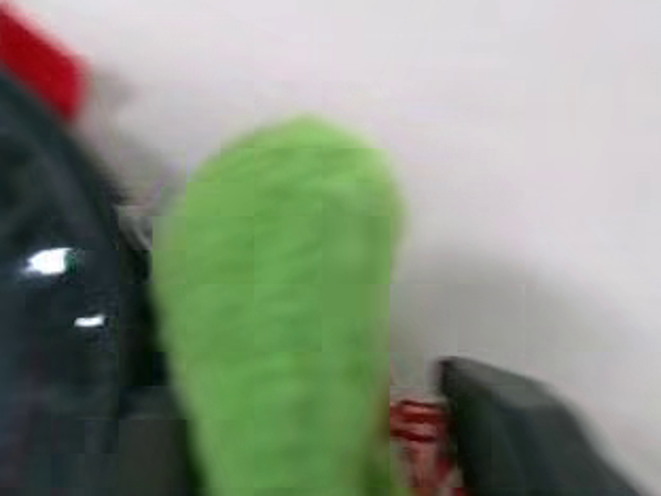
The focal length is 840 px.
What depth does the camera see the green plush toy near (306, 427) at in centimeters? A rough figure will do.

7 cm

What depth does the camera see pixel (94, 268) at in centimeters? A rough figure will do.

13 cm

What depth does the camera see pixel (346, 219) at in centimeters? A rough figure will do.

9 cm

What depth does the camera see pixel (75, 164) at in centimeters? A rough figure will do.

14 cm

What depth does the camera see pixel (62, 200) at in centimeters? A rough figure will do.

13 cm

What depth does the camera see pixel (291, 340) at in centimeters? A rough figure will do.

8 cm

